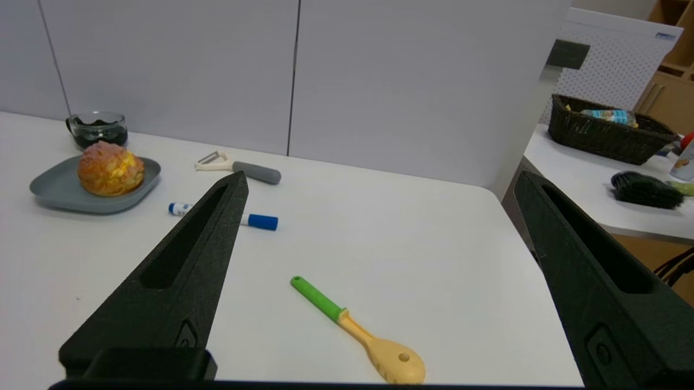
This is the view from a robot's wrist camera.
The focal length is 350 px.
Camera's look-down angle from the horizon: 32 degrees
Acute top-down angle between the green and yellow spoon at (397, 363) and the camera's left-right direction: 39 degrees
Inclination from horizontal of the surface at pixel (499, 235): 0 degrees
